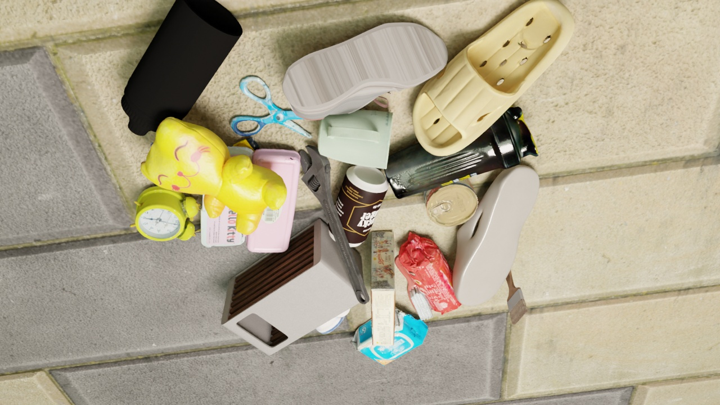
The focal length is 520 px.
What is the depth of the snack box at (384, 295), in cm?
91.3
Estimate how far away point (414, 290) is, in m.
0.988
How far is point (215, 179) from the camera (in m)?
0.689
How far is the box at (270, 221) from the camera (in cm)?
83.8
